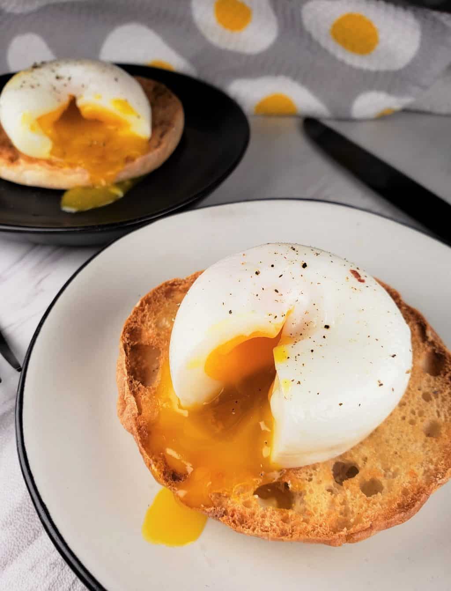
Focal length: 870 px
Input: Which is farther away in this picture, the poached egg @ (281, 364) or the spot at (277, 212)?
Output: spot at (277, 212)
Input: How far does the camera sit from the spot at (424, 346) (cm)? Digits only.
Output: 26.6
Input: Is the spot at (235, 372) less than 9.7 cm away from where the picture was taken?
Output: no
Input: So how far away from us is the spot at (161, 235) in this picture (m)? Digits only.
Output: 0.302
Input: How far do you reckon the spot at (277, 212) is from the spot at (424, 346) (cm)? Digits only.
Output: 7.9
